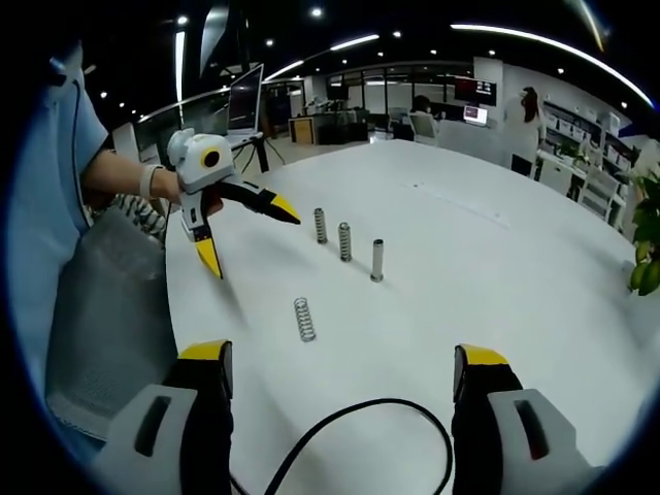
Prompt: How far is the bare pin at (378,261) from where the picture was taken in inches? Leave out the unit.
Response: 10.1

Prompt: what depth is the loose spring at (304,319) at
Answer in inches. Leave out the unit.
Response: 9.2

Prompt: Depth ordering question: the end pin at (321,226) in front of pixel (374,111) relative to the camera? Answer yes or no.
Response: yes

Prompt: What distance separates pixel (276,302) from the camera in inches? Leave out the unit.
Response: 10.1

